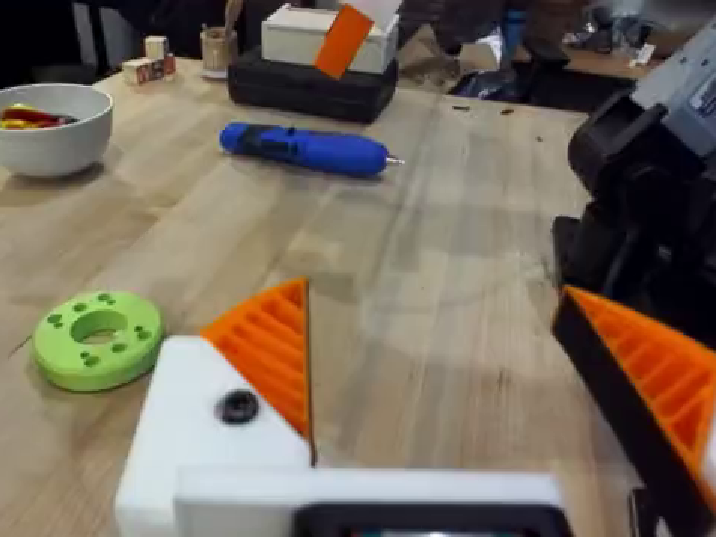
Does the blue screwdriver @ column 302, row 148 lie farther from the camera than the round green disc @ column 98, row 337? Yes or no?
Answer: yes
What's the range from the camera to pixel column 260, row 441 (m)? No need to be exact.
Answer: about 0.12 m
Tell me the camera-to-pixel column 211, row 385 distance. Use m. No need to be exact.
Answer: about 0.14 m
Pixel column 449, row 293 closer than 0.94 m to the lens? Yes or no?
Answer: yes
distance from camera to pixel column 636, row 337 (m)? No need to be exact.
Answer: about 0.18 m
